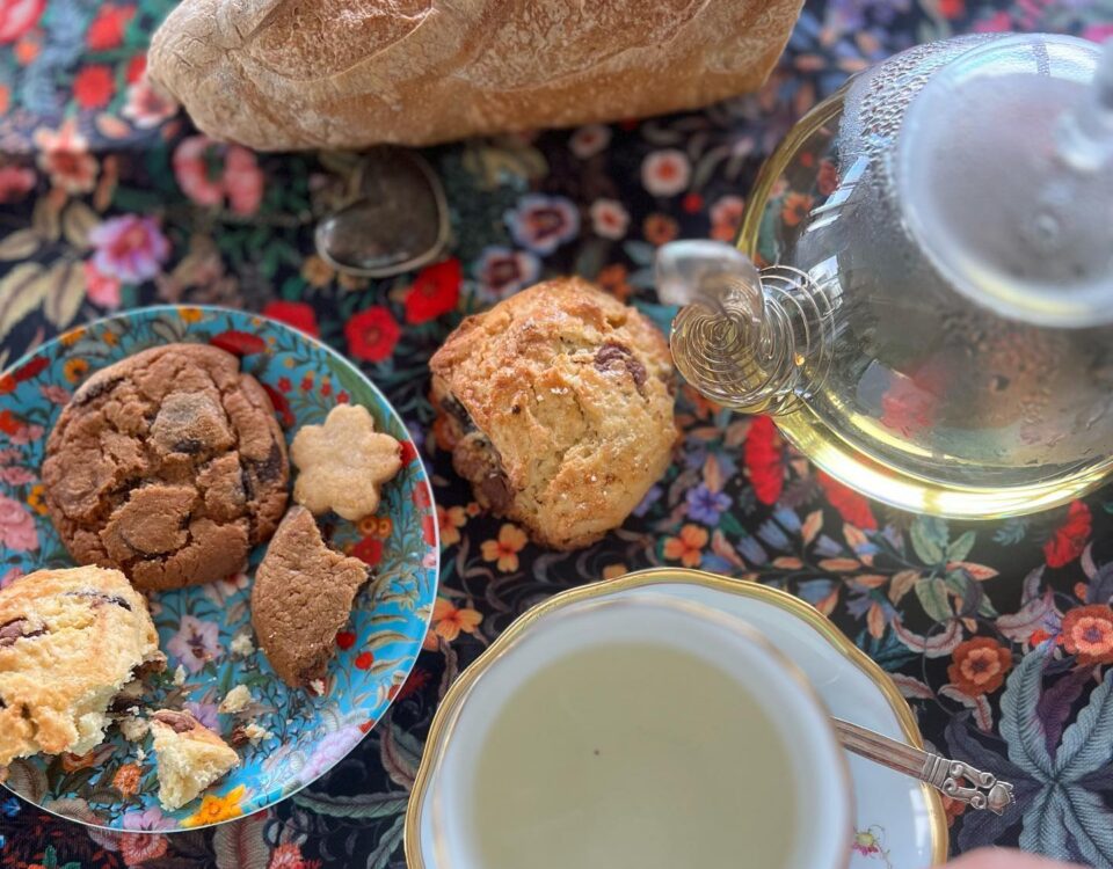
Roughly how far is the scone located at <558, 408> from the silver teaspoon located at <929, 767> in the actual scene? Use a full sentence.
The scone located at <558, 408> and the silver teaspoon located at <929, 767> sit about 14.5 cm from each other.
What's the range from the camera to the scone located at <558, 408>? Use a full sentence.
The camera sees the scone located at <558, 408> at a depth of 44.8 cm.
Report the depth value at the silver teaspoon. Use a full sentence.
The silver teaspoon has a depth from the camera of 42.1 cm.
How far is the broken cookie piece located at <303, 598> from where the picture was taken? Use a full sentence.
Along the camera's viewing axis, the broken cookie piece located at <303, 598> is 44.9 cm out.
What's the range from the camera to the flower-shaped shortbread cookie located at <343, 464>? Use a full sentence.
The depth of the flower-shaped shortbread cookie located at <343, 464> is 46.0 cm.
